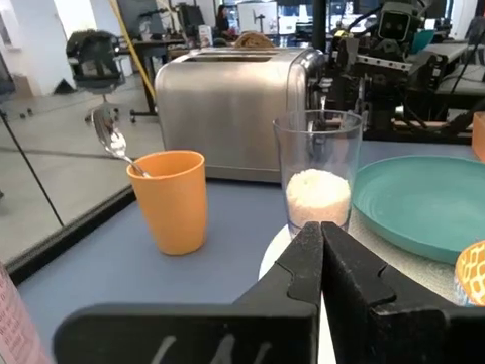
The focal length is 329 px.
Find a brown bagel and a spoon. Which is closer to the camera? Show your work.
Brown bagel: at (255, 41), depth: about 62.2 cm
Spoon: at (109, 136), depth: about 33.7 cm
Depths: 33.7 < 62.2
Answer: spoon
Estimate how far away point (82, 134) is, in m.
3.912
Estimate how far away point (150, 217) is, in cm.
36.0
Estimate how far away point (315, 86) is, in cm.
55.7
